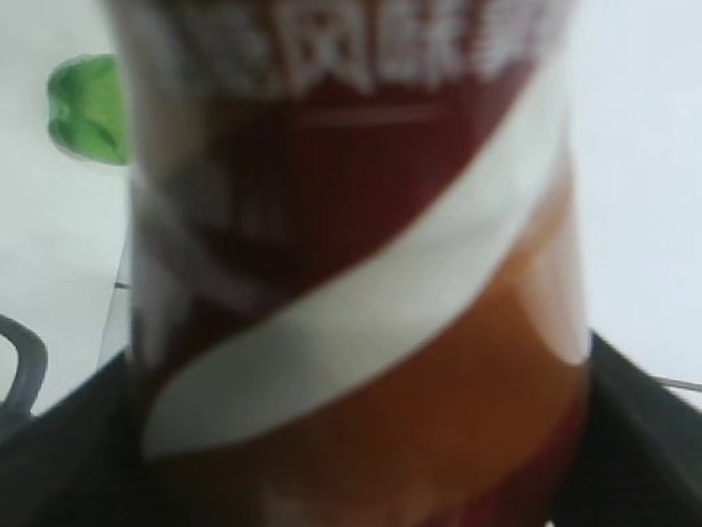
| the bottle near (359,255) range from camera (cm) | 6.9 |
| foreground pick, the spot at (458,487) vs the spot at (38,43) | spot at (458,487) |
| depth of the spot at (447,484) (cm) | 7.3 |
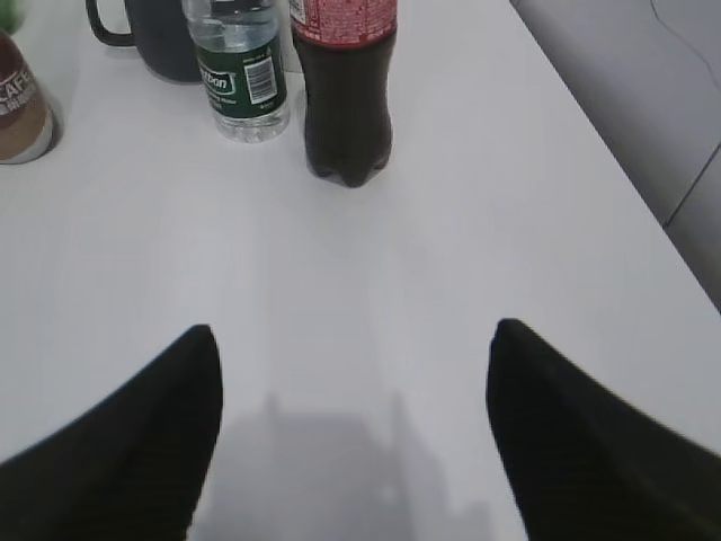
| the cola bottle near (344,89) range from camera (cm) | 31.0 |
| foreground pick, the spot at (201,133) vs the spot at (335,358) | spot at (335,358) |
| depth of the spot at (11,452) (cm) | 26.6 |
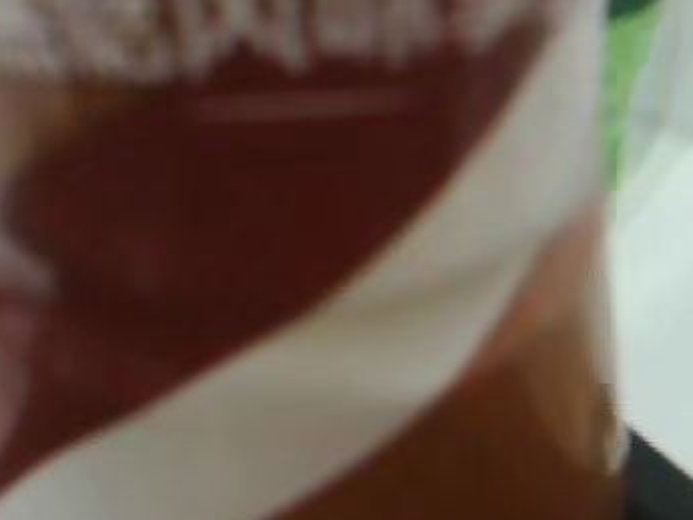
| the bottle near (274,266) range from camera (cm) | 6.8 |
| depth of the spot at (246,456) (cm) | 6.8 |
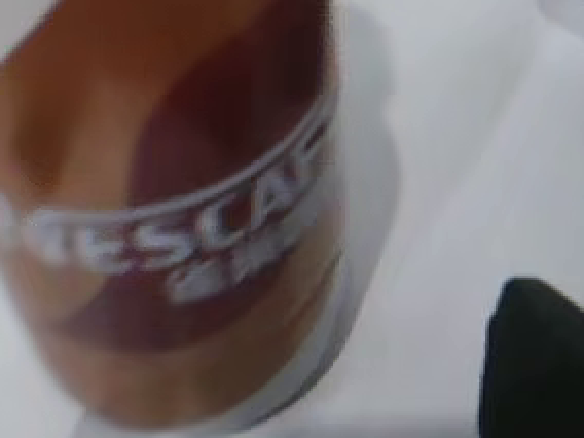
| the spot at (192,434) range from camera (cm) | 14.8 |
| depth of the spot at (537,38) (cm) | 18.6 |
